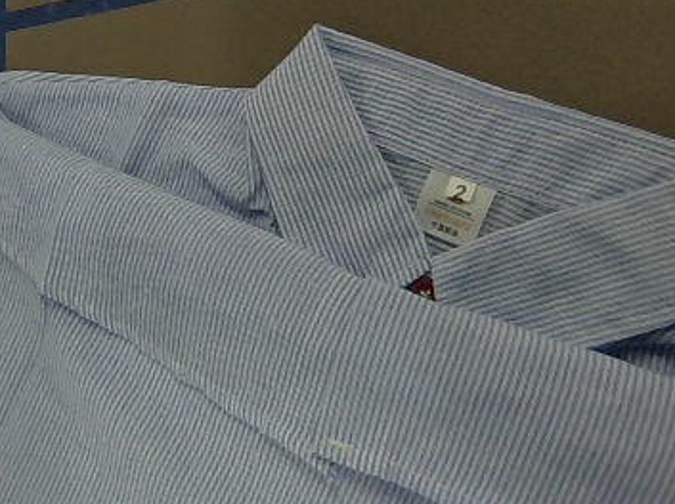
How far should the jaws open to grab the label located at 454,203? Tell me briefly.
Probably around 24 mm.
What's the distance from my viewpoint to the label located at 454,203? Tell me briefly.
325 mm from the camera.
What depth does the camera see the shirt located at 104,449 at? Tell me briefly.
Roughly 374 mm.
